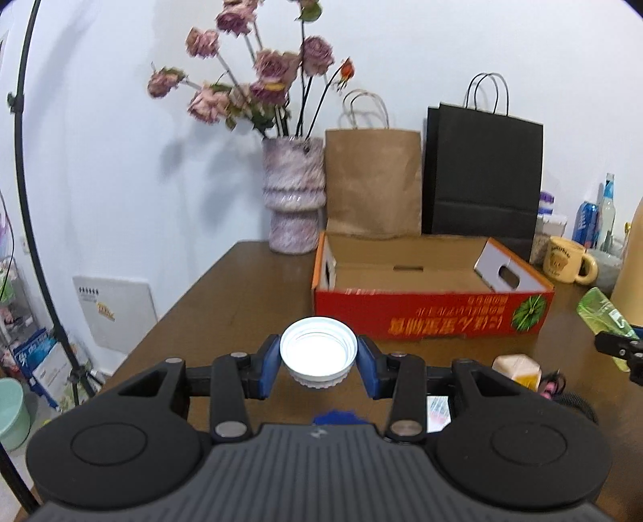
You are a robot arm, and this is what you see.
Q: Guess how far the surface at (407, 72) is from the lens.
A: 54.8 cm
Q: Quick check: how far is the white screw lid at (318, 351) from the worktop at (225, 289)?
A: 37.1 cm
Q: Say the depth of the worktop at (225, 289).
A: 47.8 cm
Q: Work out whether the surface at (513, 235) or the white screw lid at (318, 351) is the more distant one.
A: The surface at (513, 235)
